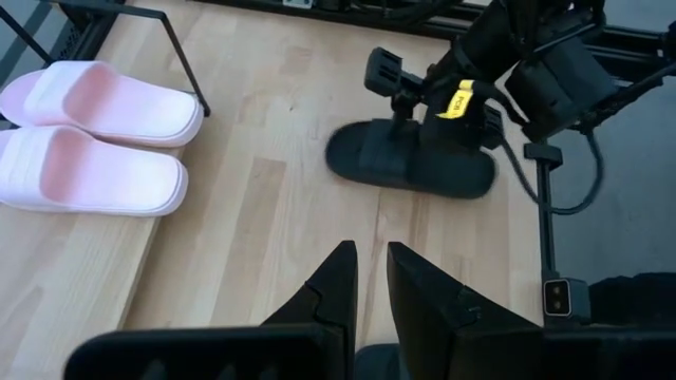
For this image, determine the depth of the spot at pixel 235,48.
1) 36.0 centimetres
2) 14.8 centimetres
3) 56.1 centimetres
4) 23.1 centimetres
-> 3
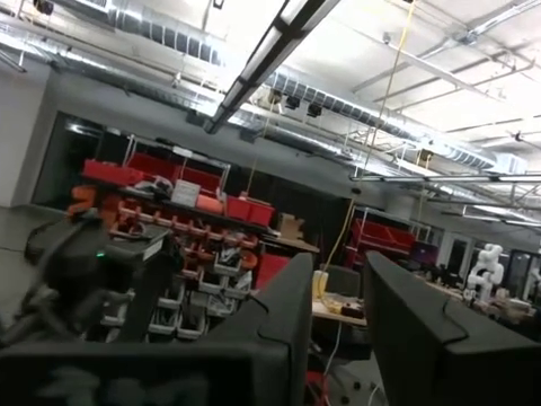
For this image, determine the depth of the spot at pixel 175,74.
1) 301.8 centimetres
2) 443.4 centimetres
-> 2
